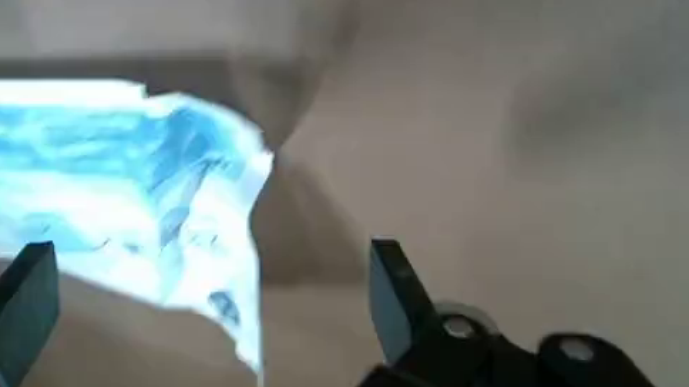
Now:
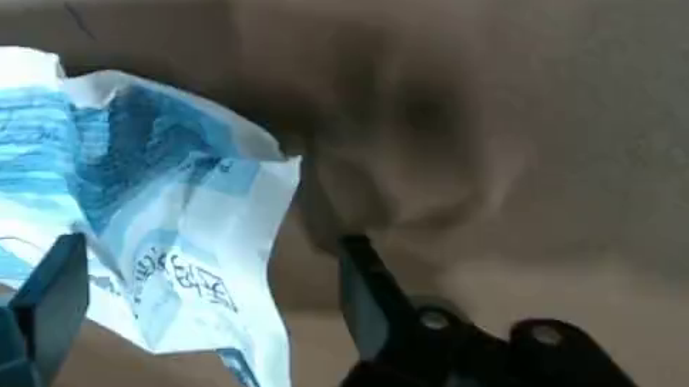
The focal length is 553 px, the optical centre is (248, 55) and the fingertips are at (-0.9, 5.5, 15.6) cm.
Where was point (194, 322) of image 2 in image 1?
[197, 273]
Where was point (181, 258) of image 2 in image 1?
[190, 226]
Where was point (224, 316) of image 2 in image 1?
[218, 262]
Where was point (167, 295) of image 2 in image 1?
[179, 257]
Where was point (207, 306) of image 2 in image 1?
[206, 257]
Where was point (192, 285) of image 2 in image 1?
[197, 245]
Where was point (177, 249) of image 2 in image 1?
[188, 220]
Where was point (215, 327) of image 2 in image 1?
[208, 272]
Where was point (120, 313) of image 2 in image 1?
[143, 275]
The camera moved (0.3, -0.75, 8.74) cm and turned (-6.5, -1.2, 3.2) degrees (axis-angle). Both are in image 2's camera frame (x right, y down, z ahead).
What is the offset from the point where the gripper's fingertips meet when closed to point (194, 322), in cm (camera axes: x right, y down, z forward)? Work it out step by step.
Same point in image 1: (197, 273)
Lens distortion: small
With the camera's turn undone = (197, 273) rotated by (6.5, 1.2, -3.2) degrees = (220, 205)
Shift in y = 205 − 322 = -117 px
Pixels from centre = 205 − 55 = 150 px
Depth = (focal length × move down − pixels from centre × move ahead) / shift = (553 × (-0.75) − 150 × 8.74) / (-117) = (-414.75 − 1311) / (-117) = -1725.75 / (-117) = 14.8 cm
Right of the camera = (x − centre x) × depth / focal length = (194 − 248) × 14.8 / 553 = -1.4 cm
Down from the camera = (y − centre y) × depth / focal length = (322 − 55) × 14.8 / 553 = 7.1 cm
From the fingertips = (right, down, depth) − fingertips = (-1.4, 7.1, 14.8) − (-0.9, 5.5, 15.6) = (-0.5, 1.6, -0.8) cm
If I closed now, would that point be between the fingertips? maybe
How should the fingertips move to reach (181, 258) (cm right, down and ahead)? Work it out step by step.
Same point in image 1: (190, 226)
Lens distortion: small
With the camera's turn undone = (190, 226) rotated by (6.5, 1.2, -3.2) degrees = (211, 162)
Shift in y = 162 − 258 = -96 px
Pixels from centre = 162 − 55 = 107 px
Depth = (focal length × move down − pixels from centre × move ahead) / shift = (553 × (-0.75) − 107 × 8.74) / (-96) = (-414.75 − 935.18) / (-96) = -1349.93 / (-96) = 14.1 cm
Right of the camera = (x − centre x) × depth / focal length = (181 − 248) × 14.1 / 553 = -1.7 cm
Down from the camera = (y − centre y) × depth / focal length = (258 − 55) × 14.1 / 553 = 5.2 cm
From the fingertips = (right, down, depth) − fingertips = (-1.7, 5.2, 14.1) − (-0.9, 5.5, 15.6) = (-0.8, -0.3, -1.5) cm
If I closed now, would that point be between the fingertips? yes
